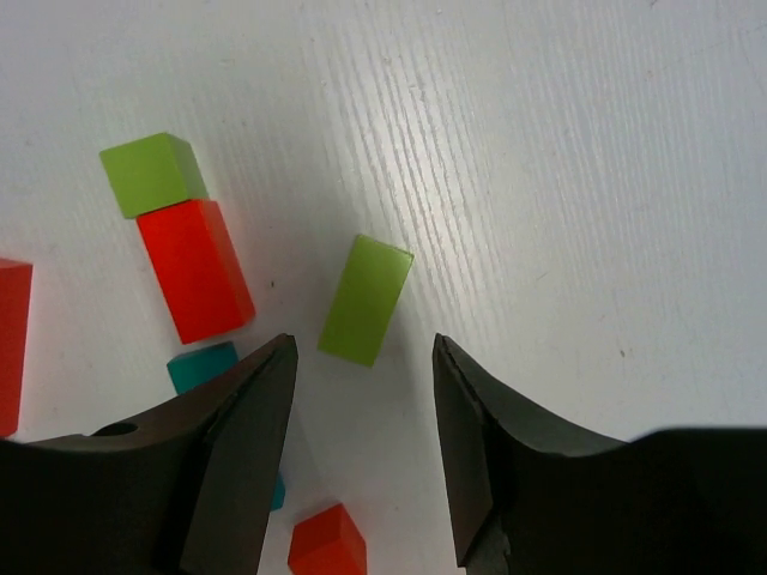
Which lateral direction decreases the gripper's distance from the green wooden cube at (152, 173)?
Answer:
left
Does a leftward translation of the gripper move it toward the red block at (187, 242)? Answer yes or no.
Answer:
yes
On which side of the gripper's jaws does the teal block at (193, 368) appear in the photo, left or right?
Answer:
left
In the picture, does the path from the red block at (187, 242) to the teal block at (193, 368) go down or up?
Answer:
down
